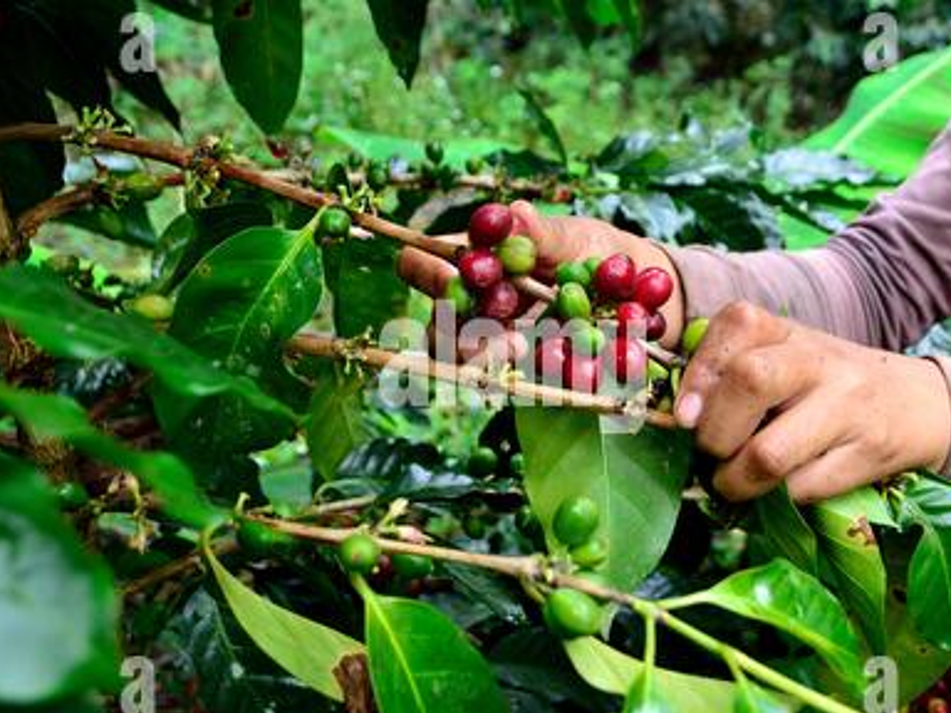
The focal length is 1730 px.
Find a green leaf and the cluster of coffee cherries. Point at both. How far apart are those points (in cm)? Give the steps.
Green leaf: pixel (241, 342), depth ≈ 65.2 cm
Cluster of coffee cherries: pixel (570, 305), depth ≈ 64.8 cm
Gap in the image plane ≈ 12.5 cm
Depth gap = 65.2 − 64.8 = 0.4 cm
Total distance = √(gap in the image plane² + depth gap²) = √(12.5² + 0.4²) = 12.5 cm
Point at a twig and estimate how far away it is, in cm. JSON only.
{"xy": [253, 179], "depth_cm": 67.1}
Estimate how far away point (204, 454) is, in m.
0.653
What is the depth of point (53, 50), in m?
0.851
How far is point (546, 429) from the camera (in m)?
0.662
